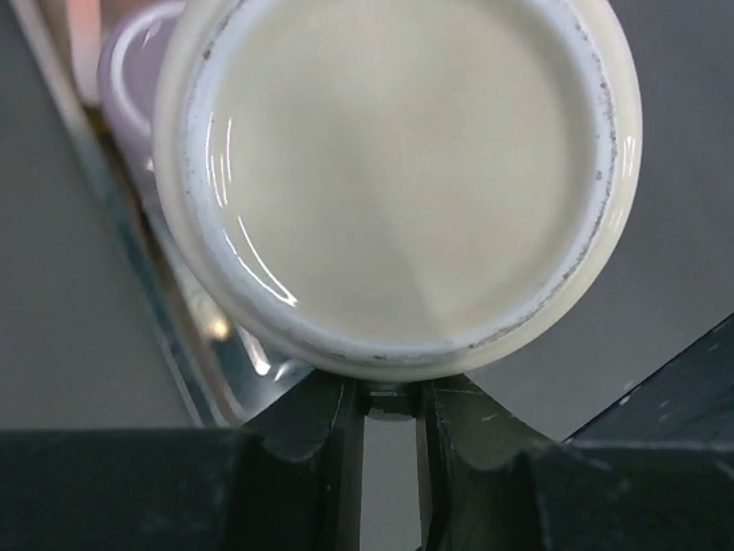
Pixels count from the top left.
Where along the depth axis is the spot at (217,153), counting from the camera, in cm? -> Approx. 8.5 cm
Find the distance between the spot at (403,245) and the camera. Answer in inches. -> Approx. 3.4 in
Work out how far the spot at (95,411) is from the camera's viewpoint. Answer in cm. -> Approx. 28.4 cm
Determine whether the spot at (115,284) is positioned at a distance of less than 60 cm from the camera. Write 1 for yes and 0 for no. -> 1
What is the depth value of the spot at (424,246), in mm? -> Approx. 87 mm
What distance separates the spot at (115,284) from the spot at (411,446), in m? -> Approx. 0.196 m
